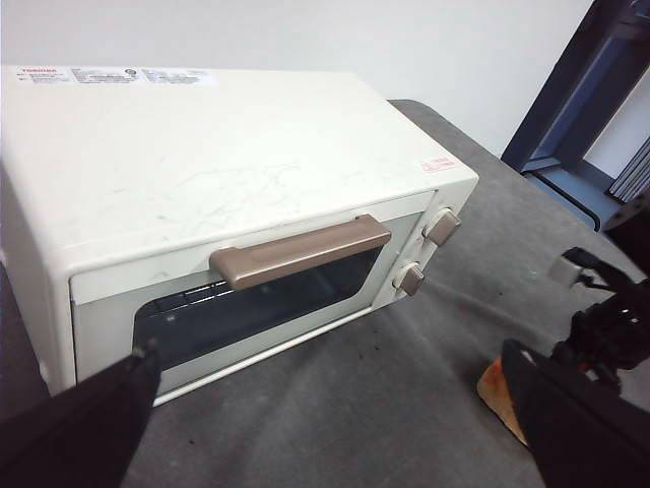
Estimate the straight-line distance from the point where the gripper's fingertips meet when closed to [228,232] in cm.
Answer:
16.6

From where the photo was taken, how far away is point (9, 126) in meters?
0.280

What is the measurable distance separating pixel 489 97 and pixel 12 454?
1481mm

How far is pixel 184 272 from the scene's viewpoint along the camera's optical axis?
0.273 meters

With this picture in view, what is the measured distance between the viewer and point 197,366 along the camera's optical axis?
0.367 m

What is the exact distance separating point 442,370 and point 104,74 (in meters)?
0.436

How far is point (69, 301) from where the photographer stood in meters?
0.235

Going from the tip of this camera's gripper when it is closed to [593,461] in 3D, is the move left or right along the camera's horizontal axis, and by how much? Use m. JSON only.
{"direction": "right", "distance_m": 0.046}

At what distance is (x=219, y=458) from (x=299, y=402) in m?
0.087

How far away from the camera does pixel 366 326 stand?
533 millimetres

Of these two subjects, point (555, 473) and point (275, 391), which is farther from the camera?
point (275, 391)

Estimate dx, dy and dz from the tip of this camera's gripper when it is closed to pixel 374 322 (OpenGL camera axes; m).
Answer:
(0.048, -0.062, -0.418)

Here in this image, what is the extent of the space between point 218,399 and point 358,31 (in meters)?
0.734

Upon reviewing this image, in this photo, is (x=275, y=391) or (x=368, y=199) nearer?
(x=368, y=199)

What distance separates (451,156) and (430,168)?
0.151ft

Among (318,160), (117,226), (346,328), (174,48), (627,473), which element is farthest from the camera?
(174,48)

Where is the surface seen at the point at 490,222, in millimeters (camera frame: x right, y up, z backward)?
(274, 39, -806)

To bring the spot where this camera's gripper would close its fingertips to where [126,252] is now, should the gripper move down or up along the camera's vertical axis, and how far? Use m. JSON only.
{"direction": "up", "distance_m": 0.025}

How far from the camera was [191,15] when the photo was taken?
653mm

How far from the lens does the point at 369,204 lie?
13.77 inches

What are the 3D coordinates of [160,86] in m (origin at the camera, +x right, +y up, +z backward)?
(-0.137, 0.126, -0.370)

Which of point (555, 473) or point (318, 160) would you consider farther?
point (318, 160)

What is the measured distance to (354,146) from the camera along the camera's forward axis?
1.309ft

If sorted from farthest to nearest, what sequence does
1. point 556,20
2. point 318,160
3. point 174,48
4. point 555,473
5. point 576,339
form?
1. point 556,20
2. point 174,48
3. point 576,339
4. point 318,160
5. point 555,473

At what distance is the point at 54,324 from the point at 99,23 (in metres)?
0.492

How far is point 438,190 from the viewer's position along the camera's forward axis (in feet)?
1.328

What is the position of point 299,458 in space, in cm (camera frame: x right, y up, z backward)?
(-2.9, -18.2, -39.4)
